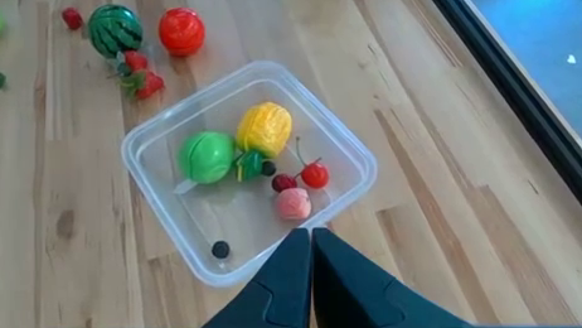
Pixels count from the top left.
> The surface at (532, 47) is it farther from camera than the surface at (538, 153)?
Yes.
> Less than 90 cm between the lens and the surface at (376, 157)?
Yes.
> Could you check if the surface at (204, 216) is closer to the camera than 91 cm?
Yes.
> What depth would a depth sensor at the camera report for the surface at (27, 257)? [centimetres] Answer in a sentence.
It's 37 cm away.
